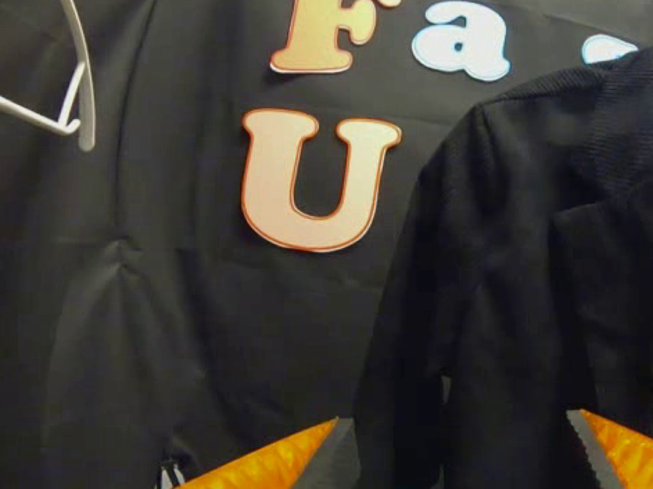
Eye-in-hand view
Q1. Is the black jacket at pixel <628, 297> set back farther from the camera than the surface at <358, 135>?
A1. No.

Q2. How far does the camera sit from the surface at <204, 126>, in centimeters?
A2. Close to 91.9 cm.

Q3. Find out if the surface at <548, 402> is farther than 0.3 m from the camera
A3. No.

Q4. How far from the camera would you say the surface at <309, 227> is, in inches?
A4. Approximately 34.6 in.

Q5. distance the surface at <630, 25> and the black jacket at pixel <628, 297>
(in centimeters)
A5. roughly 111.5 cm

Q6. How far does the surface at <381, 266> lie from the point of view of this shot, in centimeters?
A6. Roughly 86.9 cm.

